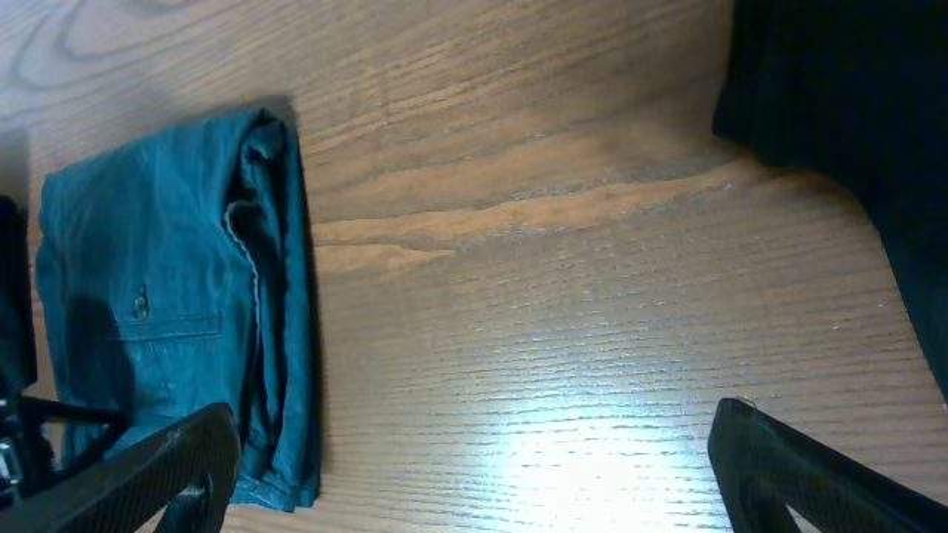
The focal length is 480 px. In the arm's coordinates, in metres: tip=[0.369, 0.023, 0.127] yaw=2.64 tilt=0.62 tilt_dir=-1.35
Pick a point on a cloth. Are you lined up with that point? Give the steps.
Cloth: pixel (172, 280)
Spot straight below the gripper: (600, 349)
Error right in the picture ≈ -0.287 m
Error up in the picture ≈ 0.028 m
Picture right, in the arm's axes = (cos(yaw), sin(yaw)) = (cos(2.64), sin(2.64)) = (-0.877, 0.481)
Picture up, in the arm's axes = (-sin(yaw), cos(yaw)) = (-0.481, -0.877)
Move = error right × picture right + error up × picture up = -0.287 × (-0.877, 0.481) + 0.028 × (-0.481, -0.877) = (0.238, -0.163) m
New position = tip + move = (0.369, 0.023) + (0.238, -0.163) = (0.607, -0.140) m
Distance to move = √(0.238² + (-0.163)²) = 0.288 m
Lined up (within 0.02 m)? 0.288 ≥ 0.02, so no
